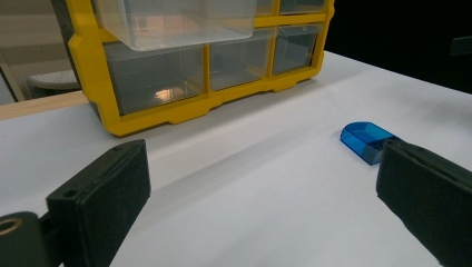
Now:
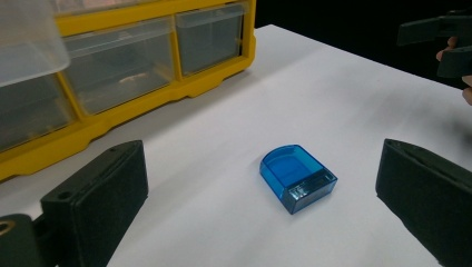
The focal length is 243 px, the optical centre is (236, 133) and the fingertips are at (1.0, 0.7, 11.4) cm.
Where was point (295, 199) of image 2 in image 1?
[375, 151]
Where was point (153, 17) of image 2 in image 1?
[263, 26]
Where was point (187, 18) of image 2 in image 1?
[285, 29]
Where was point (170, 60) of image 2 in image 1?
[265, 60]
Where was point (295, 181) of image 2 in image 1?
[373, 141]
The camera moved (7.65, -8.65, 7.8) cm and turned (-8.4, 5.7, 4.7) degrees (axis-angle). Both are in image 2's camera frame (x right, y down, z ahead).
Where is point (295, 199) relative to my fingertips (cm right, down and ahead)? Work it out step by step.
In image 1: (375, 151)
Lens distortion: small
Corrected for the turn = (375, 151) rotated by (8.4, -5.7, -4.7) degrees = (344, 105)
Disparity in y = 105 - 199 = -94 px
Pixels from centre = 105 - 133 = -28 px
Depth = (focal length * move down - pixels from centre * move ahead) / disparity = (243 * (-8.65) - (-28) * 7.8) / (-94) = (-2101.95 - (-218.4)) / (-94) = -1883.55 / (-94) = 20.0 cm
Right of the camera = (x - centre x) * depth / focal length = (295 - 236) * 20.0 / 243 = 4.9 cm
Down from the camera = (y - centre y) * depth / focal length = (199 - 133) * 20.0 / 243 = 5.4 cm
Offset = (right, down, depth) - fingertips = (4.9, 5.4, 20.0) - (1.0, 0.7, 11.4) = (3.9, 4.7, 8.6) cm
Between the fingers? no
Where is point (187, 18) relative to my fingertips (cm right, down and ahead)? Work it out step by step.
In image 1: (285, 29)
Lens distortion: small
Corrected for the turn = (285, 29) rotated by (8.4, -5.7, -4.7) degrees = (252, -17)
Disparity in x = 252 - 187 = 65 px
Pixels from centre = 252 - 236 = 16 px
Depth = (focal length * move right - pixels from centre * move ahead) / disparity = (243 * 7.65 - 16 * 7.8) / 65 = (1858.95 - 124.8) / 65 = 1734.15 / 65 = 26.7 cm
Right of the camera ~ -5.4 cm
Down from the camera ~ -12.9 cm
Offset = (right, down, depth) - fingertips = (-5.4, -12.9, 26.7) - (1.0, 0.7, 11.4) = (-6.4, -13.6, 15.3) cm
Between the fingers? no
